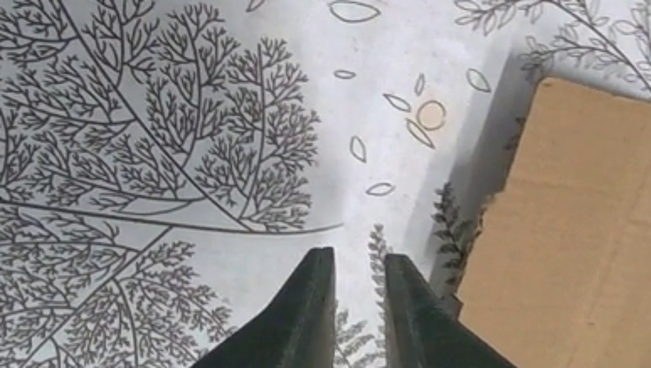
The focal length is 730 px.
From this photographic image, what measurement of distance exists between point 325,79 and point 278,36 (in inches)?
0.57

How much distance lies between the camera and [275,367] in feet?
0.288

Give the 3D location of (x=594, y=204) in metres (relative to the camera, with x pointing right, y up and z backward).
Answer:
(0.074, -0.006, -0.193)

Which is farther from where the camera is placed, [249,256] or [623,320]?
[623,320]

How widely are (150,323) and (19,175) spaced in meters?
0.045

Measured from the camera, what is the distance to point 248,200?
0.167 metres

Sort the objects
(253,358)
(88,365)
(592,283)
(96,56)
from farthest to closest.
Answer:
1. (592,283)
2. (88,365)
3. (96,56)
4. (253,358)

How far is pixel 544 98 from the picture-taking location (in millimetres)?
173

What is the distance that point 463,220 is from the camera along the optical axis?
0.185m

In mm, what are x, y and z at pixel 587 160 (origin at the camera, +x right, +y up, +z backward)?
(69, 6, -186)

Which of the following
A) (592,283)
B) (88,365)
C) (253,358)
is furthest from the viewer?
(592,283)

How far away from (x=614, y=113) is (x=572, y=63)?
0.018 m

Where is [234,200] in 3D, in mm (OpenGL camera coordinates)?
(-20, -4, -166)

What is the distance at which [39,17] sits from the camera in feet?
0.464

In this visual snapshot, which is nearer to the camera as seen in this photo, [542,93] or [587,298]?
[542,93]

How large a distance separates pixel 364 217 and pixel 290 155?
2.5cm

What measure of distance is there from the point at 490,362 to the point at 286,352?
2.6 cm

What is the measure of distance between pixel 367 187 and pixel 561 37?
6.0 centimetres

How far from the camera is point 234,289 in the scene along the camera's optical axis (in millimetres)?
174

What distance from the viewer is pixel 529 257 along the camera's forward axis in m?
0.194

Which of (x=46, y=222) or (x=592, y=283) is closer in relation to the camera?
(x=46, y=222)

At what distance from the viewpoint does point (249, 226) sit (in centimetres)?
16.9

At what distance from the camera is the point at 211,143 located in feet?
0.524
